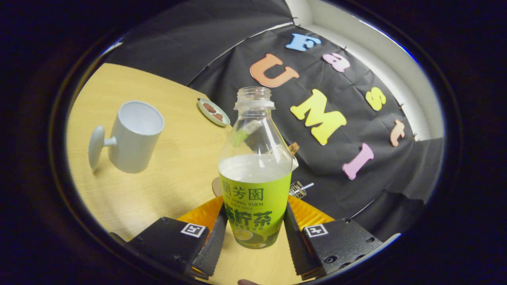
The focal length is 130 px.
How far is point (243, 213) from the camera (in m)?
0.090
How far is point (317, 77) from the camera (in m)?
0.712
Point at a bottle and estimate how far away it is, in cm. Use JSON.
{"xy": [256, 155], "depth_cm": 9.0}
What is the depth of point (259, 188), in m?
0.085
